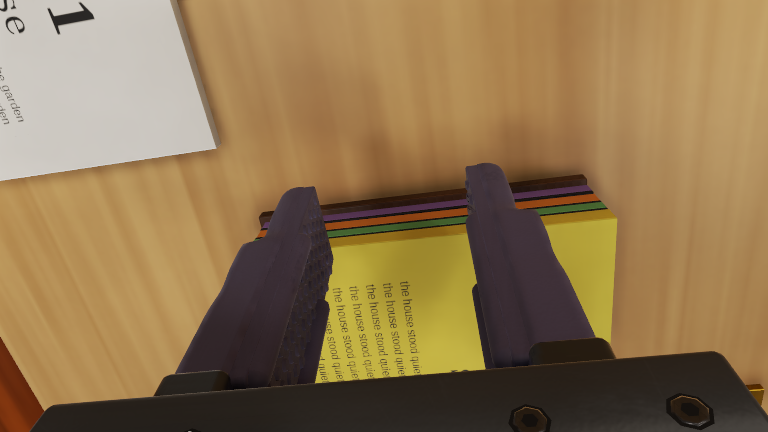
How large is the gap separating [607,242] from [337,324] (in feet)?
0.358

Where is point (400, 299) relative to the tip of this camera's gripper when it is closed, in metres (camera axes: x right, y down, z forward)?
(0.003, 0.033, 0.041)

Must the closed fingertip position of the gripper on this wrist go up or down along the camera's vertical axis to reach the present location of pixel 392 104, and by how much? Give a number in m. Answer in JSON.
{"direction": "up", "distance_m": 0.045}

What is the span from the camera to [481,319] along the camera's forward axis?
0.394 feet

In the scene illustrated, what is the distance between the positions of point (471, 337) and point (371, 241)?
59 mm

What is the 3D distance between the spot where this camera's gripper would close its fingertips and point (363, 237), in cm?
3.9

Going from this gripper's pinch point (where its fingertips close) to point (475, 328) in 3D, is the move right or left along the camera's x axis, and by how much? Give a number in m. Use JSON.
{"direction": "right", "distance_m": 0.033}

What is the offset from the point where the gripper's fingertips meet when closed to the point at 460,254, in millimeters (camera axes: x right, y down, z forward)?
(25, 15, 31)

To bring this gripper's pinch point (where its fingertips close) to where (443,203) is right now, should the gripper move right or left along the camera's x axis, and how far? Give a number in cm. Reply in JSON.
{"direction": "right", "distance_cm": 2.2}

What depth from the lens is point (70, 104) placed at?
0.202m

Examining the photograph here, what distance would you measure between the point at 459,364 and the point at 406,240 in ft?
0.206

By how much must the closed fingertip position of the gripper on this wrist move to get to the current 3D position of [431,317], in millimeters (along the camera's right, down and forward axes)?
(16, 41, 44)

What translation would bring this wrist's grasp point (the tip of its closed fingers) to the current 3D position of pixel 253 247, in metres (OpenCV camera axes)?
(-0.036, 0.008, -0.032)

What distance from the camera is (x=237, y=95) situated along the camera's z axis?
7.98 inches

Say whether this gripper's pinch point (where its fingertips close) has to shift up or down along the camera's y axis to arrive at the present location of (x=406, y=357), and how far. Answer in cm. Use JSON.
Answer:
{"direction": "down", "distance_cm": 6.0}

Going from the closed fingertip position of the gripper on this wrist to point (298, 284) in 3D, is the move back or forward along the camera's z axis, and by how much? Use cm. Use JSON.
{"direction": "back", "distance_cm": 4.2}

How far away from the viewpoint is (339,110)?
0.666 ft

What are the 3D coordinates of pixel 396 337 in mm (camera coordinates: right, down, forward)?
(5, 50, 202)

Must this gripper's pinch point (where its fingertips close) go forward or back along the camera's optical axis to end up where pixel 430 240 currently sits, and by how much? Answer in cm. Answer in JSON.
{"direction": "forward", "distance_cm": 2.9}

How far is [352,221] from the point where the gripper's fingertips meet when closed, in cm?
5.6
